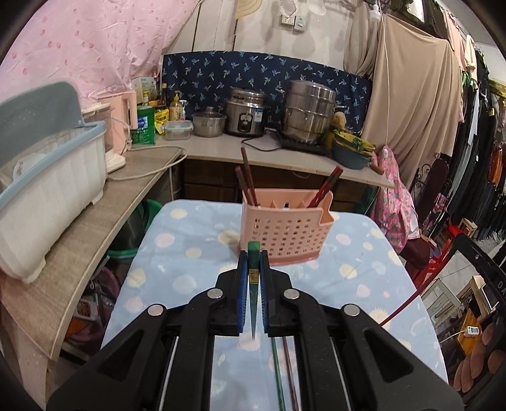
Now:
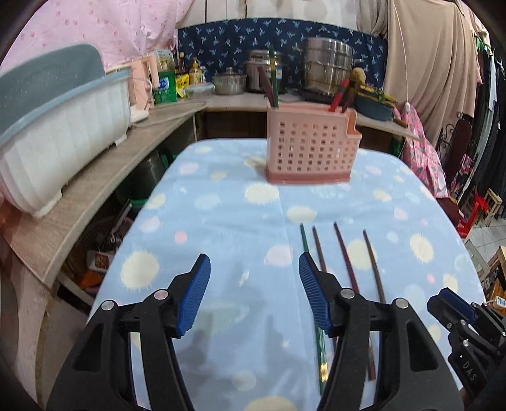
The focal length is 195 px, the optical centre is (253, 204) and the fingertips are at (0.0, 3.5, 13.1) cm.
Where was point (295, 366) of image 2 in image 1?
out of view
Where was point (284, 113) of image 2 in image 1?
[259, 211]
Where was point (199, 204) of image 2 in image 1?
[177, 284]
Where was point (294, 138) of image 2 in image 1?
[267, 231]
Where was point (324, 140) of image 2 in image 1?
[297, 231]
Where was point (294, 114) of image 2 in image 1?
[269, 212]
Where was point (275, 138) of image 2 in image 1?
[250, 230]
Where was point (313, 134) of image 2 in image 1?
[287, 227]
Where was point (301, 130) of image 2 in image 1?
[275, 225]
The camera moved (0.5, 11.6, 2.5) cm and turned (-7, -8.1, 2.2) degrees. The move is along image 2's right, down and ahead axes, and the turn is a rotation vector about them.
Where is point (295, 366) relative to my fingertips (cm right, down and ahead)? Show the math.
In image 1: out of view, so can't triangulate
Depth by eye ≈ 14.4 cm
Right of the camera ≈ 4.3 cm
Down from the camera ≈ 16.5 cm
Offset = (right, down, depth) - fingertips = (4.3, 16.5, 14.4) - (0.0, 3.5, 13.1) = (4.3, 13.0, 1.3) cm
Between the fingers? no
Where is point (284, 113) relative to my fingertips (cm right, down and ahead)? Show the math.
In image 1: (259, 211)
Lens distortion: too large to triangulate
Depth by eye ≈ 28.3 cm
Right of the camera ≈ 4.9 cm
Down from the camera ≈ -14.6 cm
Offset = (right, down, depth) - fingertips = (4.9, -14.6, 28.3) - (0.0, 3.5, 13.1) = (4.9, -18.1, 15.2) cm
Between the fingers? no
